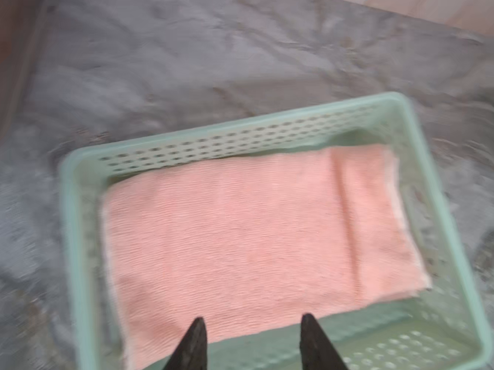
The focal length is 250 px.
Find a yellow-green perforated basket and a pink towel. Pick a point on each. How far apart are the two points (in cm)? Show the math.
Yellow-green perforated basket: at (407, 344), depth ≈ 26.4 cm
Pink towel: at (246, 242), depth ≈ 27.8 cm
Offset across the image ≈ 19.7 cm
Depth offset = 27.8 - 26.4 = 1.4 cm
Distance = √(offset across the image² + depth offset²) = √(19.7² + 1.4²) = 19.7 cm
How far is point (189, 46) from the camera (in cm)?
33.4
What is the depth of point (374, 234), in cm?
27.6
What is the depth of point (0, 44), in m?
0.329
